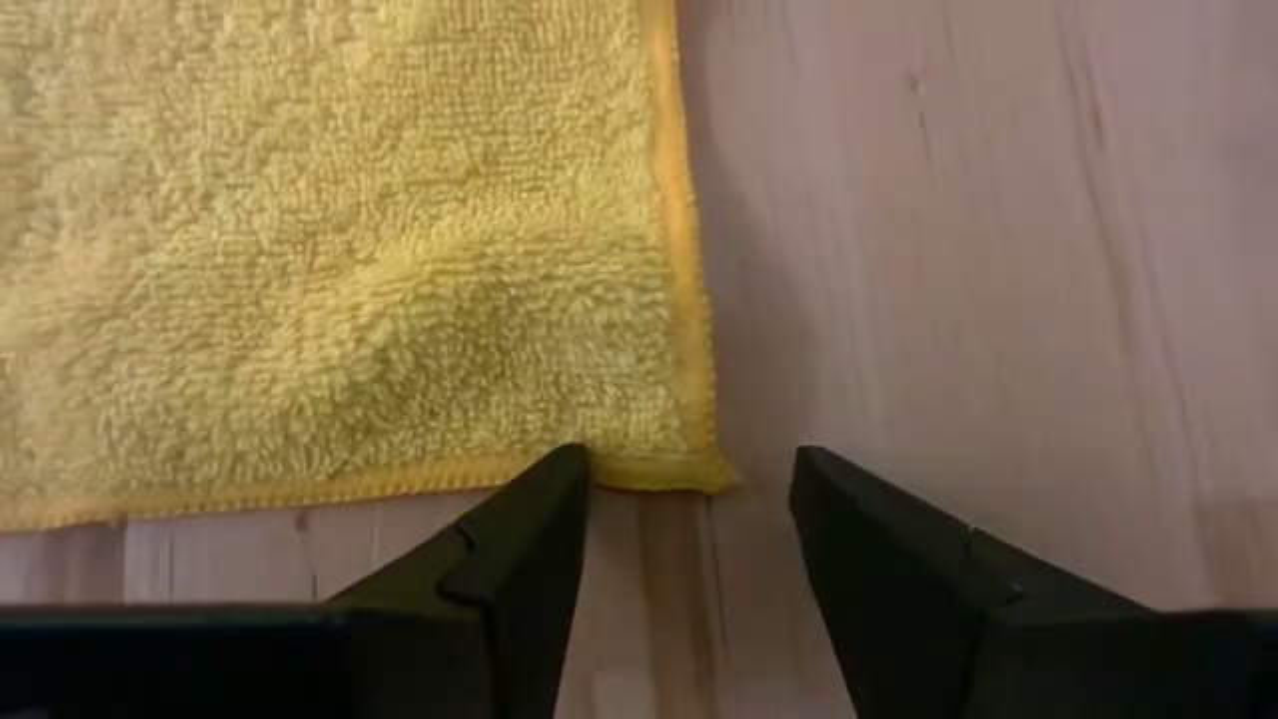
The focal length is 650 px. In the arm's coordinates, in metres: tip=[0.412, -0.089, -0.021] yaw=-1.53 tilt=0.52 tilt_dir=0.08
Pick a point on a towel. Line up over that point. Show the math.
Towel: pixel (340, 262)
Spot straight below the gripper: (703, 477)
Gap right in the picture: about -0.059 m
Gap up in the picture: about 0.034 m
Picture right, in the arm's axes = (cos(yaw), sin(yaw)) = (cos(-1.53), sin(-1.53)) = (0.041, -0.999)
Picture up, in the arm's axes = (-sin(yaw), cos(yaw)) = (0.999, 0.041)
Move = gap right * picture right + gap up * picture up = -0.059 * (0.041, -0.999) + 0.034 * (0.999, 0.041) = (0.032, 0.060) m
Goal = tip + move = (0.412, -0.089) + (0.032, 0.060) = (0.444, -0.029) m
Length of the move = sqrt(0.032^2 + 0.060^2) = 0.068 m
Lined up before moving (within 0.02 m)? 0.068 >= 0.02, so no
